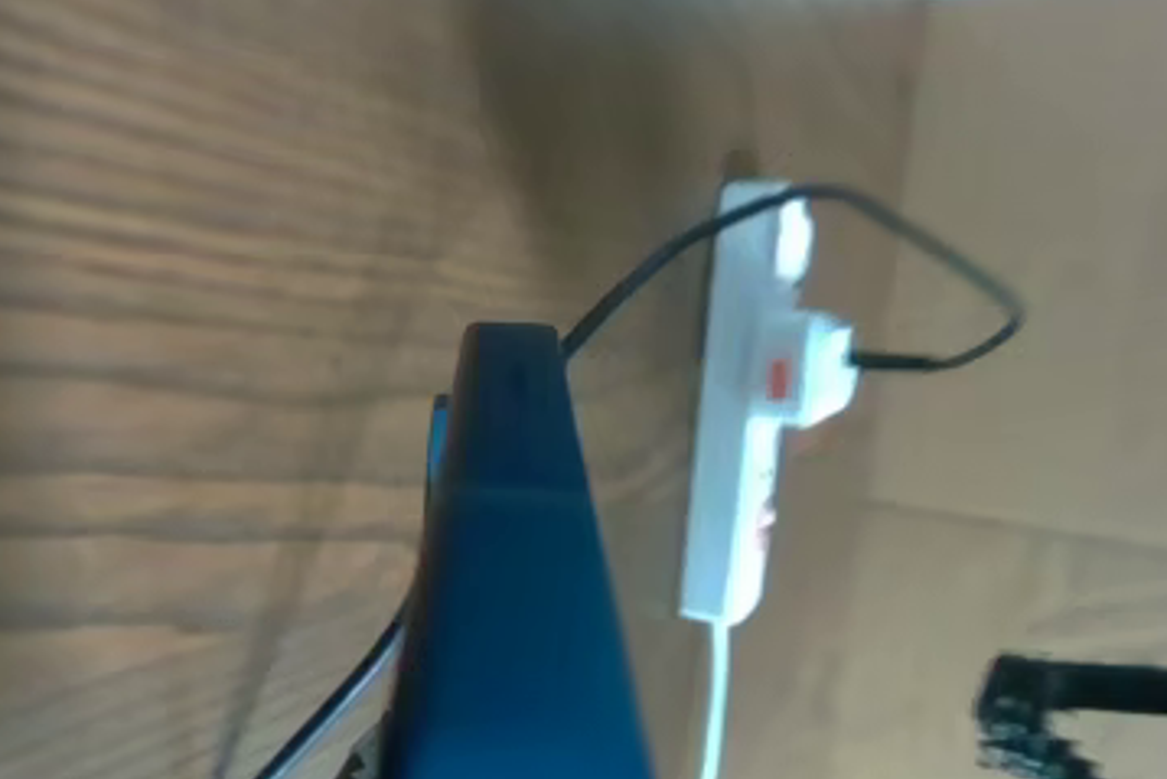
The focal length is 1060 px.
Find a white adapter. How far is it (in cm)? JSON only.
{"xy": [780, 376], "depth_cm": 45.7}
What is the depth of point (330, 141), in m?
0.250
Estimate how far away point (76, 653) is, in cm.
20.4
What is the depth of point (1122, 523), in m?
0.777
